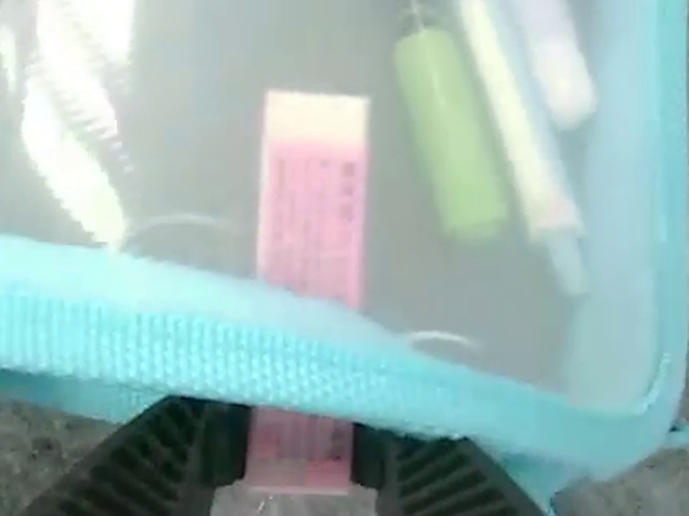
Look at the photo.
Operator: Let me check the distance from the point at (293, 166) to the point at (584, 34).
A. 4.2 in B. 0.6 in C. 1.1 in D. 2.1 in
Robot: A. 4.2 in
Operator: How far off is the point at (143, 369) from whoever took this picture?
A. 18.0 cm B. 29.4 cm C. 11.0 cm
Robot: C. 11.0 cm
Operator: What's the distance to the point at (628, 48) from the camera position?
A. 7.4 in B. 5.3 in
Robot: A. 7.4 in
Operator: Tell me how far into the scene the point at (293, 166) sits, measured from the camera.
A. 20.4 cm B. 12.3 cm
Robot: B. 12.3 cm
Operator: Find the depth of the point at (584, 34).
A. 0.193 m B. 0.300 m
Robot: A. 0.193 m
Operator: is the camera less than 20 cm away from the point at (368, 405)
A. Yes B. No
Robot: A. Yes
